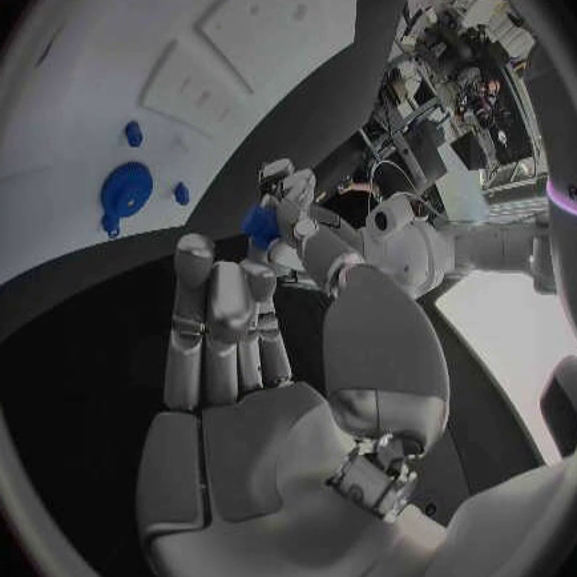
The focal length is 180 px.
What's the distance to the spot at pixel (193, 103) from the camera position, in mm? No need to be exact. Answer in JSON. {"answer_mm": 121}
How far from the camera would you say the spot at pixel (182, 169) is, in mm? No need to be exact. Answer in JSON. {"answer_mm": 194}
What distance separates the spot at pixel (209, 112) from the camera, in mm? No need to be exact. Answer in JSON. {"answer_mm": 145}
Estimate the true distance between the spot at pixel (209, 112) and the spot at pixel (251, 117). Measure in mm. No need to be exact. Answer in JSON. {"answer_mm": 79}
